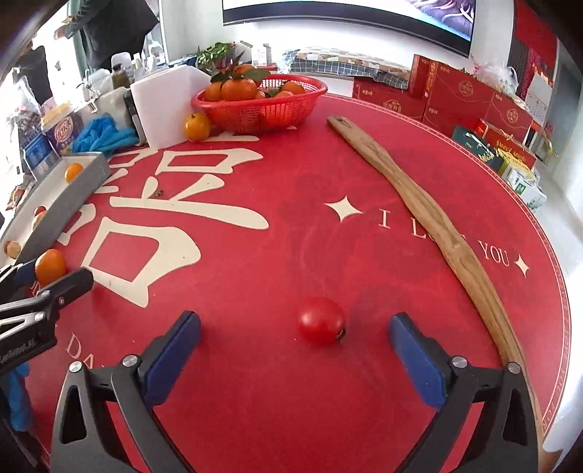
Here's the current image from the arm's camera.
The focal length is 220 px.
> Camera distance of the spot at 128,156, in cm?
23
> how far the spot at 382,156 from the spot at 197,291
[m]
0.20
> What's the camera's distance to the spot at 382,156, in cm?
20
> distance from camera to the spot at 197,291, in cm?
12
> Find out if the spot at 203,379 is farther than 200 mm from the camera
no
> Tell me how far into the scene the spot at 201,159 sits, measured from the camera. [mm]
209
